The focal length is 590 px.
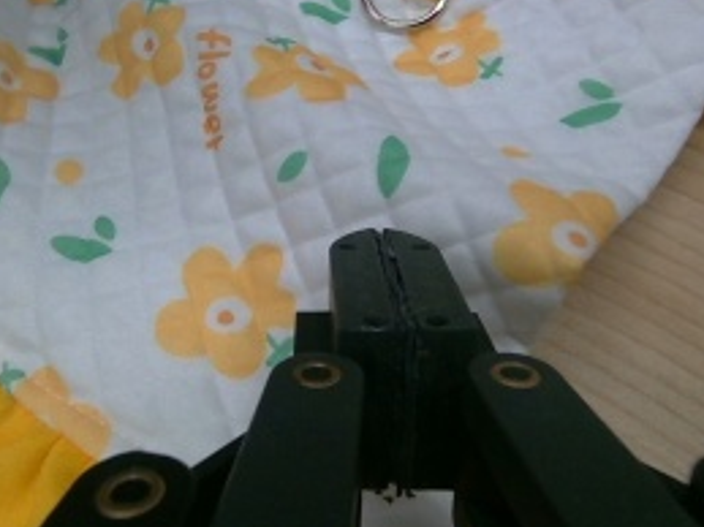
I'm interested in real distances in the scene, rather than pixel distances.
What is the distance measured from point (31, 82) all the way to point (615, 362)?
17.0 cm

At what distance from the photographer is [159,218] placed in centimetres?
14.1

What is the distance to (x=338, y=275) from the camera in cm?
9.0

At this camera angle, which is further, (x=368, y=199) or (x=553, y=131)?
(x=553, y=131)

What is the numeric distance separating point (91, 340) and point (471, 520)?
9.3 cm

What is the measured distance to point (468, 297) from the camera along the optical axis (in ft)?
0.34

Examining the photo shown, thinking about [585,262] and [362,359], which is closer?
[362,359]

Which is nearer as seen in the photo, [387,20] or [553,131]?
[553,131]

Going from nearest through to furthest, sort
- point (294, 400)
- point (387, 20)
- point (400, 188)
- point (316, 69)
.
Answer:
point (294, 400)
point (400, 188)
point (316, 69)
point (387, 20)

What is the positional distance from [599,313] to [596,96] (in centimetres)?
5.8

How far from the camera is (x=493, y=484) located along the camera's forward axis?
0.07 m

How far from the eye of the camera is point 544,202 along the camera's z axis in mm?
118

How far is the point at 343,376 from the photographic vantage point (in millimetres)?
71

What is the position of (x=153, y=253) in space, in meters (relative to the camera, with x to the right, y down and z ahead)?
(-0.047, -0.002, 0.137)

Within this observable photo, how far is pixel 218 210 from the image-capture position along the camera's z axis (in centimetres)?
13.9

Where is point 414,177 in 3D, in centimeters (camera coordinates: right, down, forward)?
(1.2, -1.6, 11.1)

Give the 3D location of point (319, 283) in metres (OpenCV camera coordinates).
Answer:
(-0.006, 0.004, 0.110)

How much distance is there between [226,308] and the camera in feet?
0.42

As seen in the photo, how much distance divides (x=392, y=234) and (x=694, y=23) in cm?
10.4

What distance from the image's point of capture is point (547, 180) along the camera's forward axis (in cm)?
11.8

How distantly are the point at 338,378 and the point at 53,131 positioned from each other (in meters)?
0.13

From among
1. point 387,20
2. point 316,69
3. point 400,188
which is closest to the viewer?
point 400,188

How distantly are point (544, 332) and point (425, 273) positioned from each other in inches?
1.67
